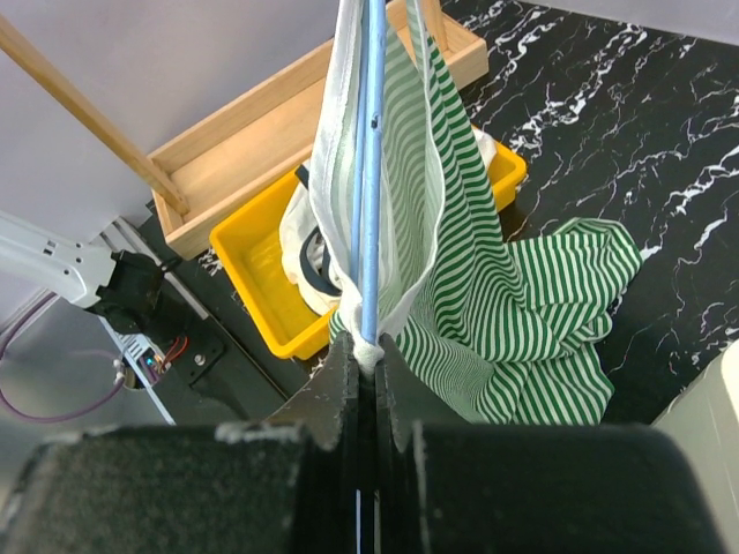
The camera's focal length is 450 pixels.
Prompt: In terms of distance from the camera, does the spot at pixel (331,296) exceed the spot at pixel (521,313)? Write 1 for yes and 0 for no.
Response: 1

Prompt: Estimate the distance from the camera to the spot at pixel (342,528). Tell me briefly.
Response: Depth: 6.5 cm.

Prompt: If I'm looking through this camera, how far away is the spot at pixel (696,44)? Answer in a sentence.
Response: I'd say 62.2 cm.

